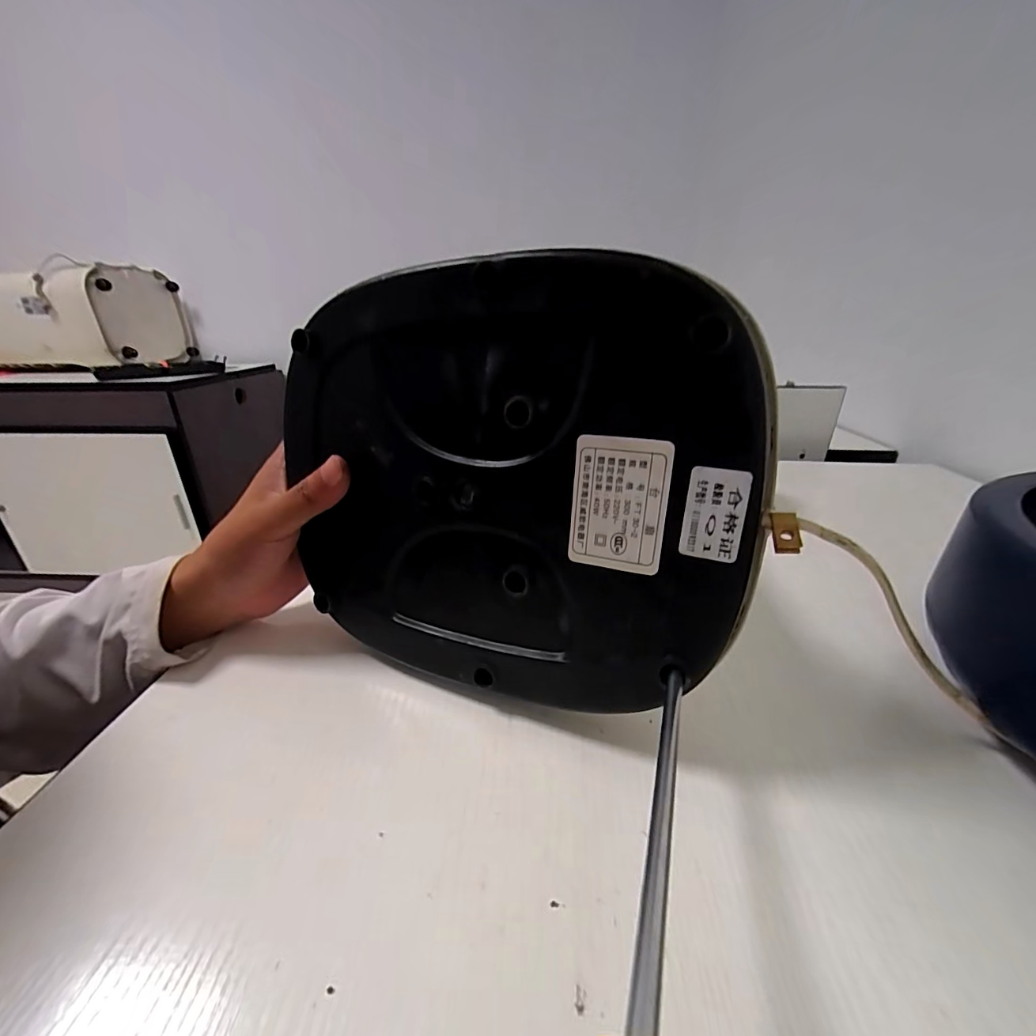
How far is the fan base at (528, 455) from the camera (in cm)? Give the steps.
Edge pixels: (286, 473), (776, 473)
True size ≈ 20.8 cm
Size in the image = 776 - 286 = 490 px
Focal length ≈ 450 px
Depth = focal length × true size / size in the image = 450 × 20.8 / 490 = 19.1 cm
